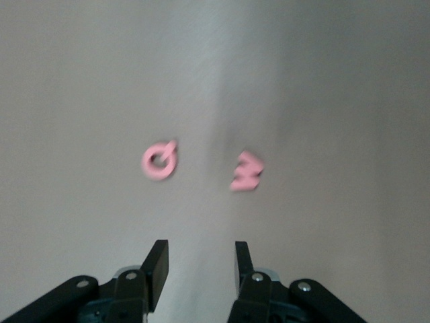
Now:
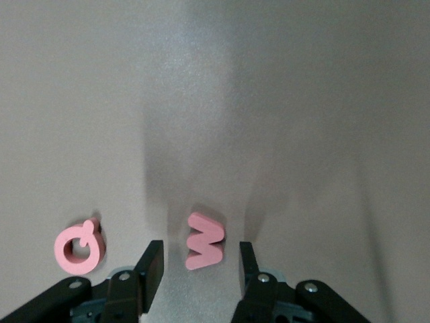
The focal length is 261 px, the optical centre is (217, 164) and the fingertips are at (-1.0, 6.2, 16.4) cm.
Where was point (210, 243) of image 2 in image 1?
[251, 173]
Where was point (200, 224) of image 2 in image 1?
[247, 159]
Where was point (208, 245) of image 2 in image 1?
[249, 175]
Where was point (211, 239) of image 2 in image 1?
[252, 171]
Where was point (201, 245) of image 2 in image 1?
[244, 174]
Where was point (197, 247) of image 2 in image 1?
[241, 175]
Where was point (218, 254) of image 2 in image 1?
[255, 181]
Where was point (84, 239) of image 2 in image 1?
[164, 156]
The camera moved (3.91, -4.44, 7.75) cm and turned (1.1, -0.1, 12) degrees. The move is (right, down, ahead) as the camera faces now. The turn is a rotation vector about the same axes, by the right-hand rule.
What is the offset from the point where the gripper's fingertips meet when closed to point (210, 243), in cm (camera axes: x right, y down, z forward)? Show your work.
Match in image 1: (251, 173)
Lens distortion: small
With the camera's turn undone = (251, 173) rotated by (-1.1, 0.1, -12) degrees = (253, 171)
Disparity in y = 171 - 243 = -72 px
Pixels from centre = 171 - 164 = 7 px
Depth = (focal length * move down - pixels from centre * move ahead) / disparity = (261 * (-4.44) - 7 * 7.75) / (-72) = (-1158.84 - 54.25) / (-72) = -1213.09 / (-72) = 16.8 cm
Right of the camera = (x - centre x) * depth / focal length = (210 - 217) * 16.8 / 261 = -0.5 cm
Down from the camera = (y - centre y) * depth / focal length = (243 - 164) * 16.8 / 261 = 5.1 cm
Offset = (right, down, depth) - fingertips = (-0.5, 5.1, 16.8) - (-1.0, 6.2, 16.4) = (0.5, -1.1, 0.4) cm
Between the fingers? maybe
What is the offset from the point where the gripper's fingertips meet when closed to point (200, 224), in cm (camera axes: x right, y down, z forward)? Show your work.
Match in image 1: (247, 159)
Lens distortion: small
With the camera's turn undone = (247, 159) rotated by (-1.1, 0.1, -12) degrees = (246, 158)
Disparity in y = 158 - 224 = -66 px
Pixels from centre = 158 - 164 = -6 px
Depth = (focal length * move down - pixels from centre * move ahead) / disparity = (261 * (-4.44) - (-6) * 7.75) / (-66) = (-1158.84 - (-46.5)) / (-66) = -1112.34 / (-66) = 16.9 cm
Right of the camera = (x - centre x) * depth / focal length = (200 - 217) * 16.9 / 261 = -1.1 cm
Down from the camera = (y - centre y) * depth / focal length = (224 - 164) * 16.9 / 261 = 3.9 cm
Offset = (right, down, depth) - fingertips = (-1.1, 3.9, 16.9) - (-1.0, 6.2, 16.4) = (-0.1, -2.3, 0.5) cm
Between the fingers? no
